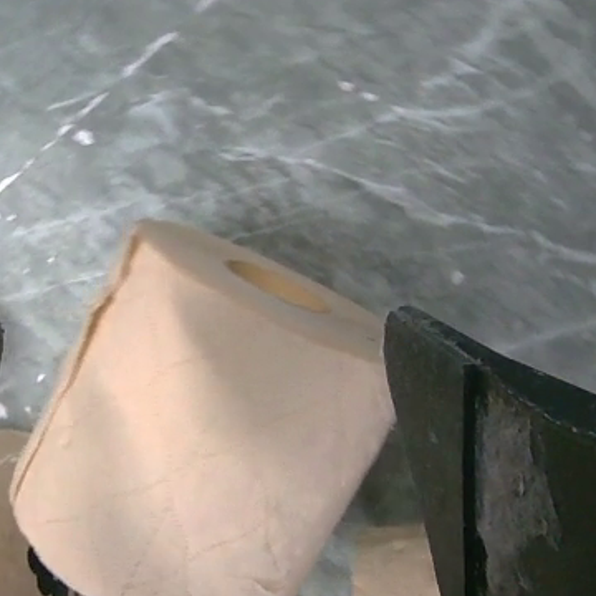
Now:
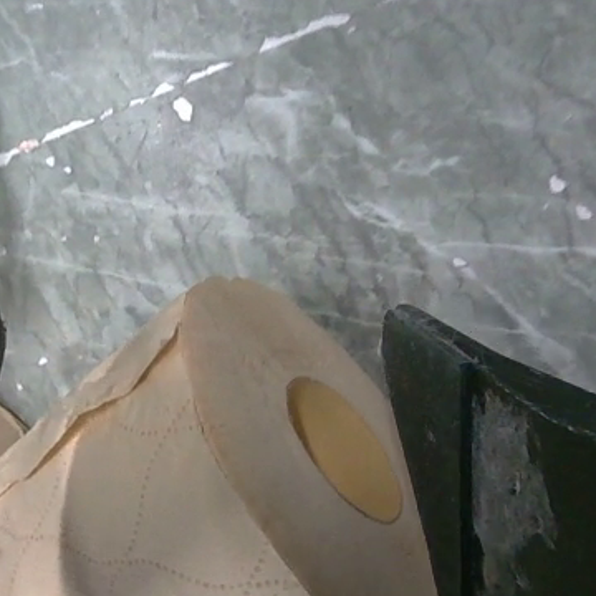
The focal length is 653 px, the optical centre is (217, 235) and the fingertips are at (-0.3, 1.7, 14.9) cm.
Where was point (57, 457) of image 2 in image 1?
[83, 365]
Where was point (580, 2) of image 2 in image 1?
out of view
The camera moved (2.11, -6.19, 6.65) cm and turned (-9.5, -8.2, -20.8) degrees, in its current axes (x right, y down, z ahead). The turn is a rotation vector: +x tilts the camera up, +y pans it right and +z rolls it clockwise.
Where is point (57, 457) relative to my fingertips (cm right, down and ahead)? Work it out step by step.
In image 1: (83, 365)
Lens distortion: small
Without the rotation = (83, 365) rotated by (9.5, 8.2, 20.8) degrees = (161, 218)
Disparity in y = 218 - 457 = -239 px
Pixels from centre = 218 - 235 = -17 px
Depth = (focal length * move down - pixels from centre * move ahead) / disparity = (653 * (-6.19) - (-17) * 6.65) / (-239) = (-4042.07 - (-113.05)) / (-239) = -3929.02 / (-239) = 16.4 cm
Right of the camera = (x - centre x) * depth / focal length = (57 - 217) * 16.4 / 653 = -4.0 cm
Down from the camera = (y - centre y) * depth / focal length = (457 - 235) * 16.4 / 653 = 5.6 cm
From the fingertips = (right, down, depth) - fingertips = (-4.0, 5.6, 16.4) - (-0.3, 1.7, 14.9) = (-3.7, 3.9, 1.5) cm
Would the fingertips close on that exact spot? no
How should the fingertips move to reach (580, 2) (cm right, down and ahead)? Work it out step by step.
In image 1: out of view, so can't triangulate
Estimated depth ~ 17.9 cm
Right of the camera ~ 10.1 cm
Down from the camera ~ -6.5 cm
From the fingertips = (right, down, depth) - fingertips = (10.1, -6.5, 17.9) - (-0.3, 1.7, 14.9) = (10.4, -8.2, 3.0) cm
Would the fingertips close on that exact spot? no
